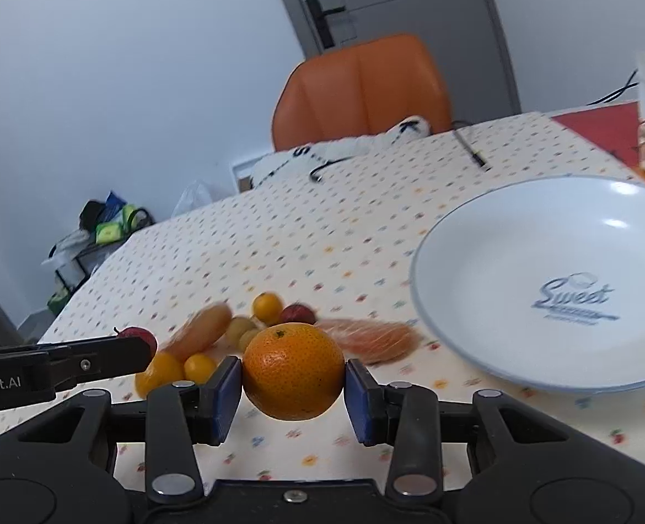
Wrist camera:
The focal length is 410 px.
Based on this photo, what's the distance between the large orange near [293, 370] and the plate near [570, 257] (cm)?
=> Roughly 22.2 centimeters
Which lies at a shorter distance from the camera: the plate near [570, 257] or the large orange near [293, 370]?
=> The large orange
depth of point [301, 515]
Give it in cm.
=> Roughly 5.1 centimeters
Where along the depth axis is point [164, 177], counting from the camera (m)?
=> Roughly 1.882 meters
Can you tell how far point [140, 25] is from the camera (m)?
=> Roughly 1.506 meters
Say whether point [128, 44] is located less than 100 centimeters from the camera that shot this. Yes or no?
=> No
